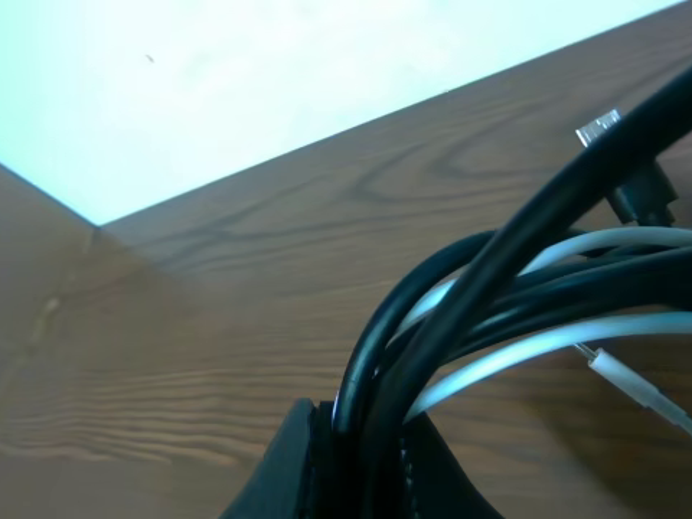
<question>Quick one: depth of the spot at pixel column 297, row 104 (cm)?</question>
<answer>49.9</answer>
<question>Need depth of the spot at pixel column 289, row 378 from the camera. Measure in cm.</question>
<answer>37.0</answer>
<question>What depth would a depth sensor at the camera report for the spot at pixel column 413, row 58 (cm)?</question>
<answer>43.3</answer>
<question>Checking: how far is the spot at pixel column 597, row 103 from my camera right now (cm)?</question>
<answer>35.0</answer>
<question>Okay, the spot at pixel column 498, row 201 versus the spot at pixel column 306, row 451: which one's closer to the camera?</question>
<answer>spot at pixel column 306, row 451</answer>
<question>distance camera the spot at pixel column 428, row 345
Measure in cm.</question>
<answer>7.0</answer>
